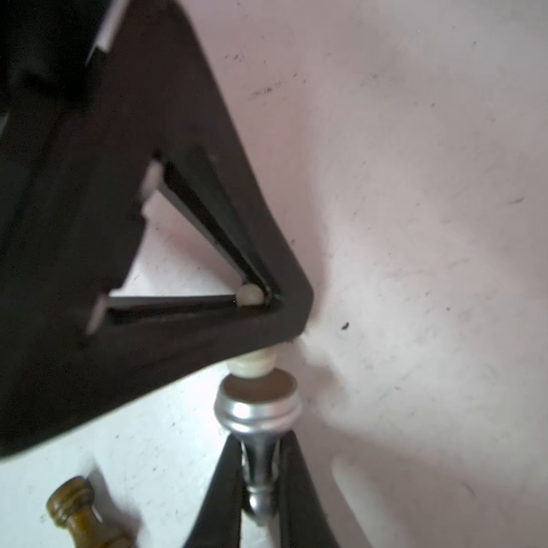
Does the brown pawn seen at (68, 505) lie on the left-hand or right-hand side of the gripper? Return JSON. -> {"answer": "left"}
